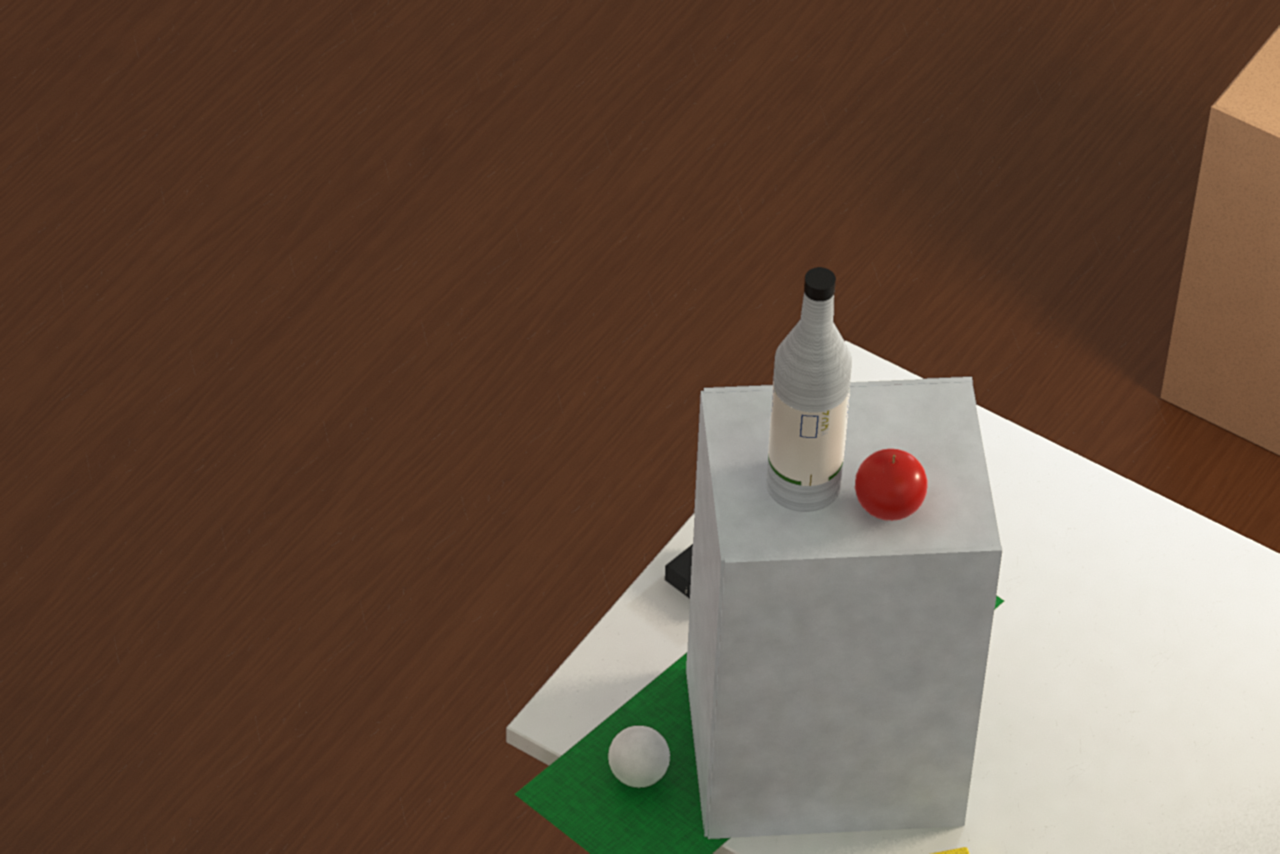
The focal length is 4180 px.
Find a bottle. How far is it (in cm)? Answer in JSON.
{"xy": [810, 404], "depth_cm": 410.1}
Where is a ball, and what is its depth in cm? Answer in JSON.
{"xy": [639, 756], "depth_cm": 451.7}
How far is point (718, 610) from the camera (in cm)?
423.5
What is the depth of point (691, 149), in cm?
646.3
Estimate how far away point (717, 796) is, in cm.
446.4
